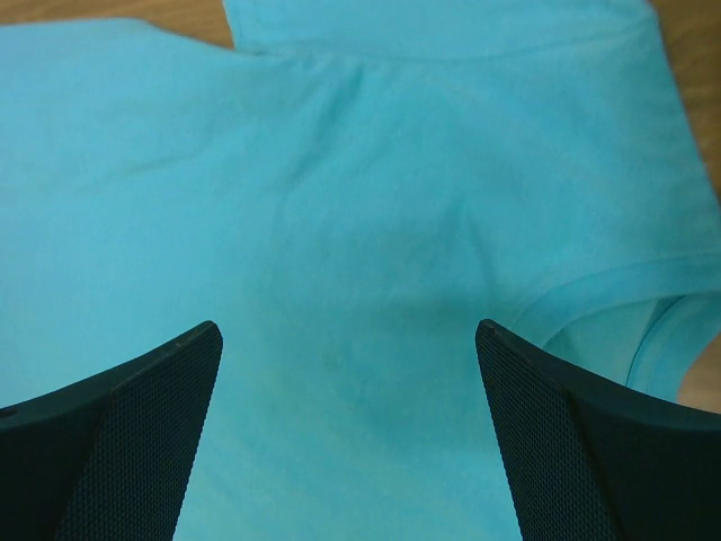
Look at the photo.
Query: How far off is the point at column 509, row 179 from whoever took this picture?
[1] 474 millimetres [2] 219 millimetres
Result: [2] 219 millimetres
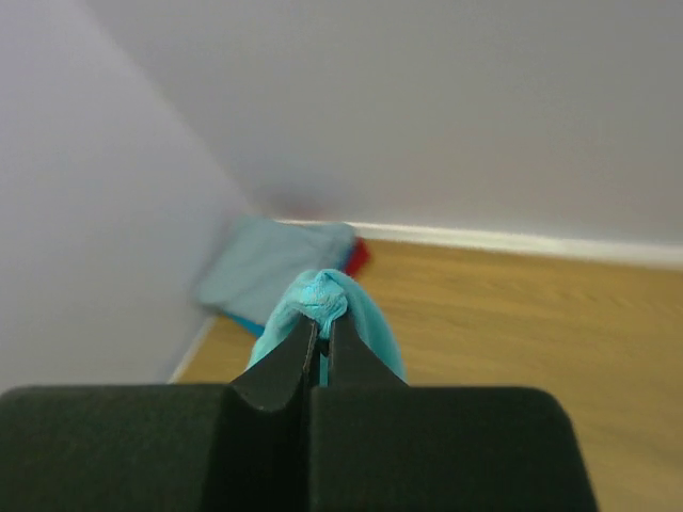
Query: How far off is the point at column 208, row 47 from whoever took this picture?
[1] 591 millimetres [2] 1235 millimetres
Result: [1] 591 millimetres
